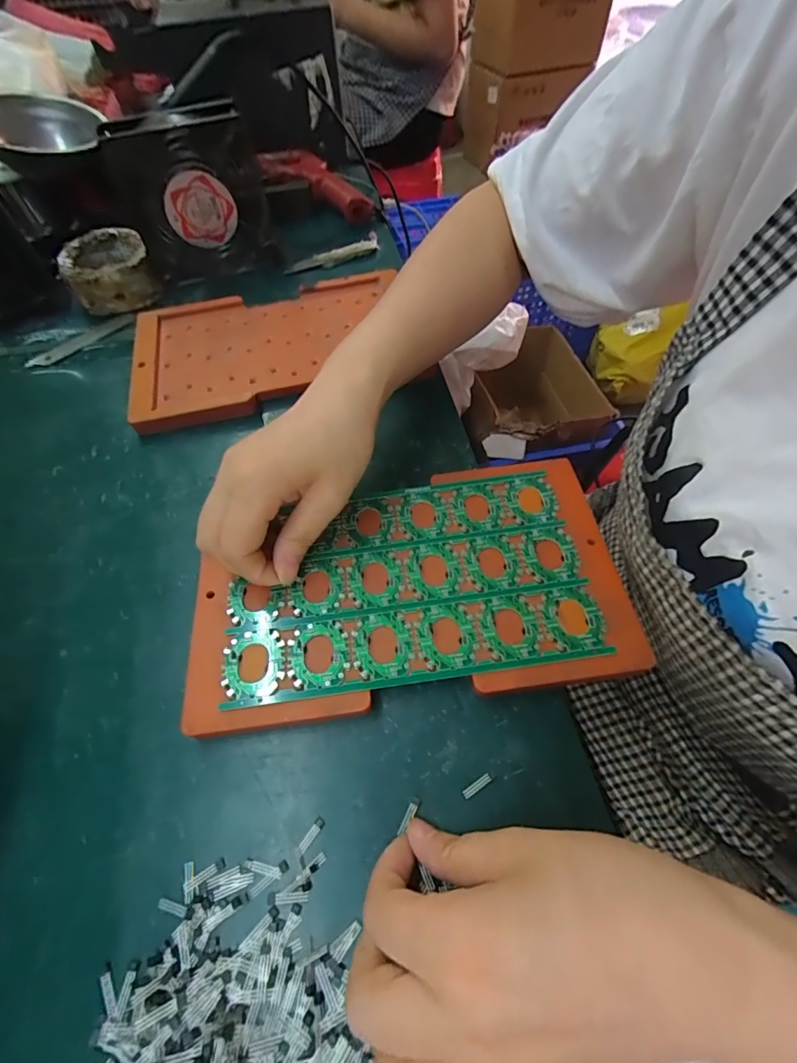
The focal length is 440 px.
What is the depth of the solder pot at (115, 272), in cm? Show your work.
Endpoints: (90, 230), (125, 314)
Actual span ≈ 8.7 cm
Span in the image = √((125 − 90)² + (314 − 230)²) = 91 px
Distance from the camera = focal length × actual span ÷ span in the image = 440 × 8.7 ÷ 91 = 42.1 cm
